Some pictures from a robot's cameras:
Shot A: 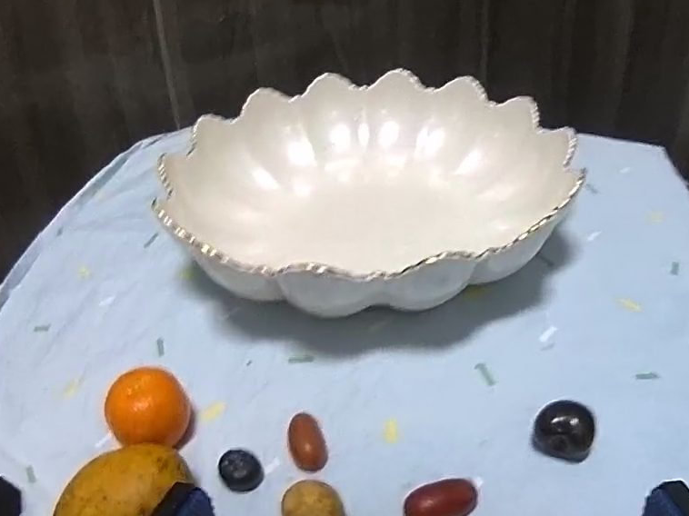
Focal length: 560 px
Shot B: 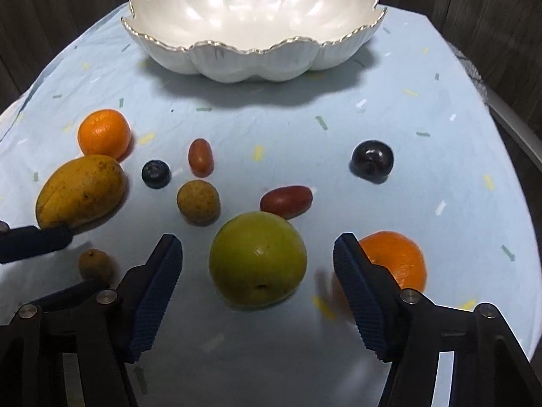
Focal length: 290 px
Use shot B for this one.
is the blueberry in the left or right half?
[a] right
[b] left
[b] left
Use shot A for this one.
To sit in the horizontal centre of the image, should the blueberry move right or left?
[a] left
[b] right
[a] left
